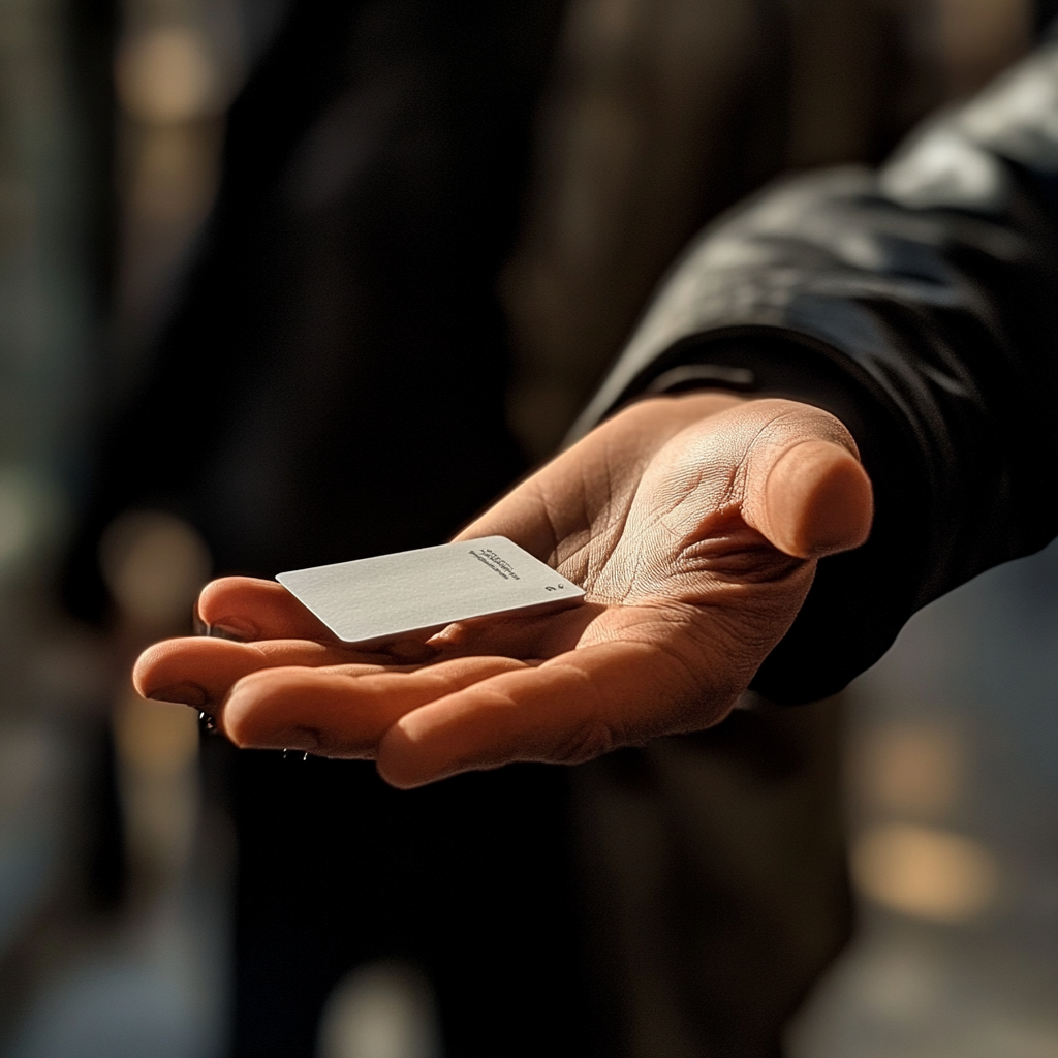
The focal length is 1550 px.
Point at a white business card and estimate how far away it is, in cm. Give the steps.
Pixel: (429, 589)
Opposite edges: (287, 589), (583, 589)
Apparent size = 583 − 287 = 296 px
Actual size ≈ 8.8 cm
Distance from the camera = focal length × actual size / apparent size = 1550 × 8.8 / 296 = 46.1 cm
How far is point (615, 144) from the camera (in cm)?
66.0
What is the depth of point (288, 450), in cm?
64.8
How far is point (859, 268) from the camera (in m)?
0.55
